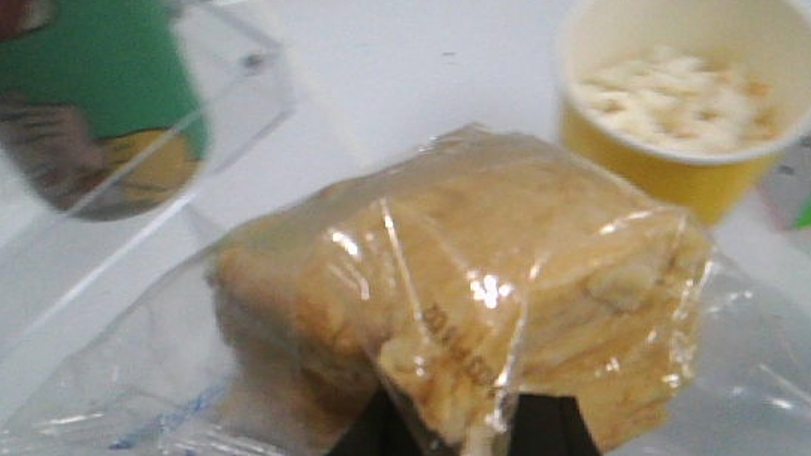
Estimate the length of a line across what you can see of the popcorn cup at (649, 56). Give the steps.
True span ~ 11.6 cm
Endpoints: (570, 11), (796, 140)
Span in the image = sqrt((796 - 570)**2 + (140 - 11)**2) = 260 px
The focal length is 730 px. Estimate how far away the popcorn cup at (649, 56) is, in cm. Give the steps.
Depth = focal length * true span / span in the image = 730 * 11.6 / 260 = 32.6 cm
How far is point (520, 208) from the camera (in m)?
0.125
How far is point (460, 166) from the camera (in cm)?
13.9
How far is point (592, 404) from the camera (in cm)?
13.5
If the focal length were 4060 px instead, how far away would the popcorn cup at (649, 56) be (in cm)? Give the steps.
Depth = focal length * true span / span in the image = 4060 * 11.6 / 260 = 181.1 cm
